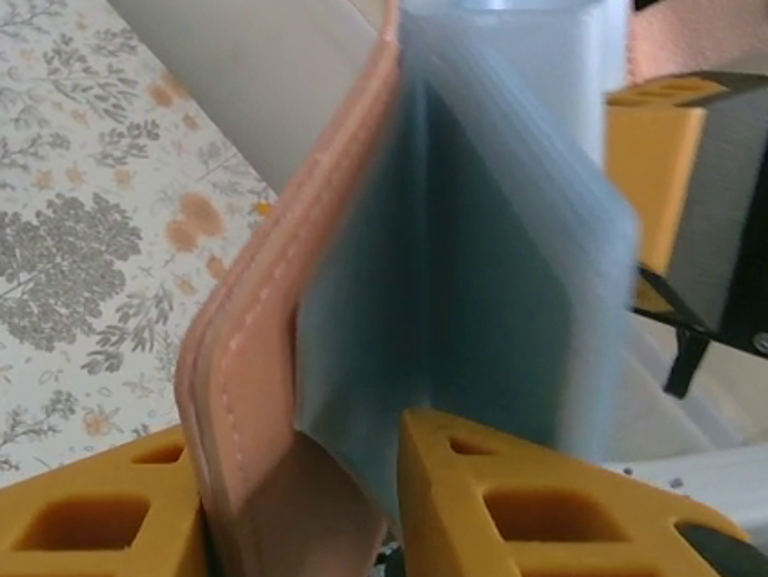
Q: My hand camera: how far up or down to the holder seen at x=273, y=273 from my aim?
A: up 3.1 cm
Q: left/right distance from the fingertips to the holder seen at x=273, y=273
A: left 0.5 cm
